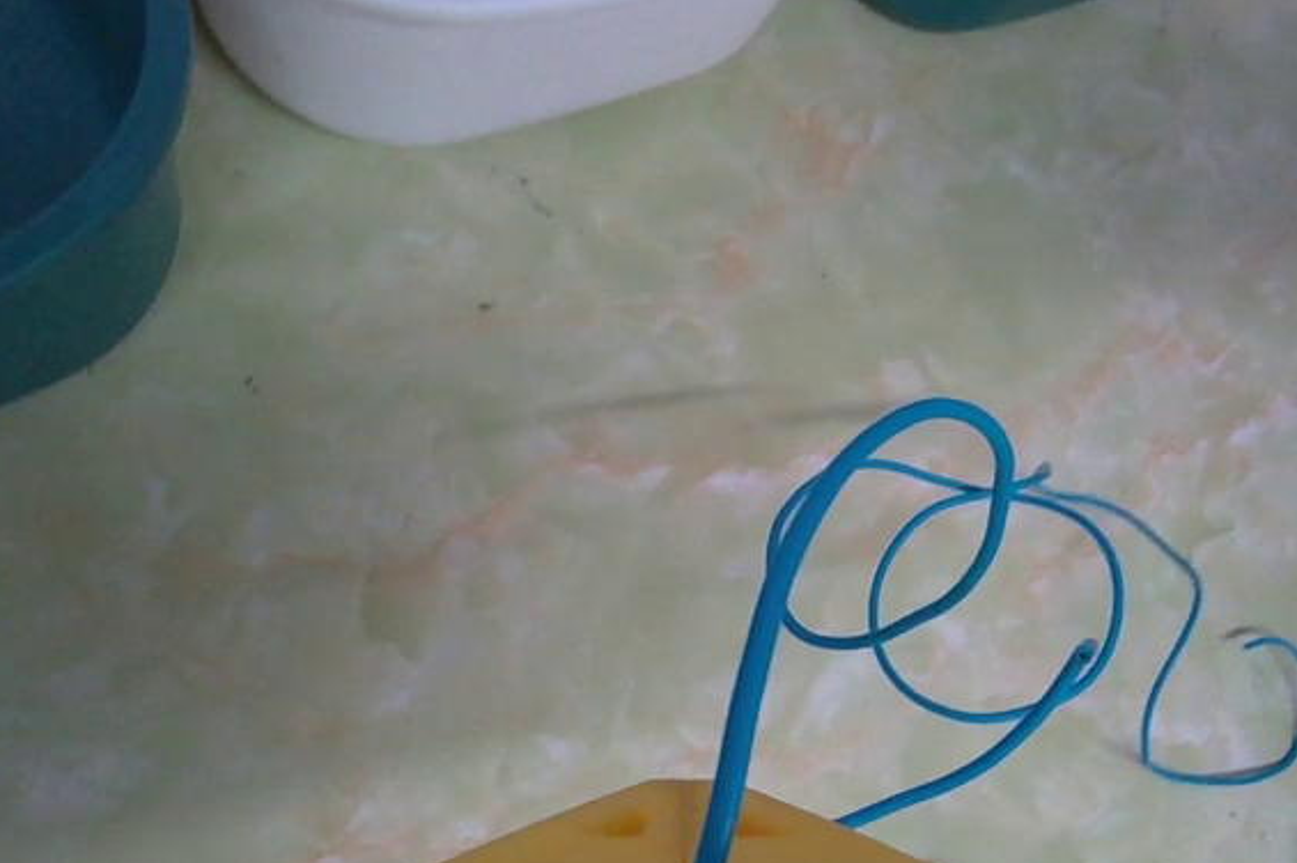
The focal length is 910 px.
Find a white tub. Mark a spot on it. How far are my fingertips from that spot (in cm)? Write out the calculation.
Where the fingertips would meet: pixel (685, 772), depth: about 9.5 cm
White tub: pixel (492, 56), depth: about 17.0 cm
Forward = object depth - fingertip depth = 17.0 - 9.5 = 7.5 cm
Right of the fingertips: about -3.6 cm
Down from the fingertips: about -11.2 cm
Distance = sqrt(forward^2 + right^2 + down^2) = sqrt(7.5^2 + (-3.6)^2 + (-11.2)^2) = 14.0 cm
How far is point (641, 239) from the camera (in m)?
0.224
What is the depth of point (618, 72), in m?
0.203
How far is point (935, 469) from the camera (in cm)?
23.9
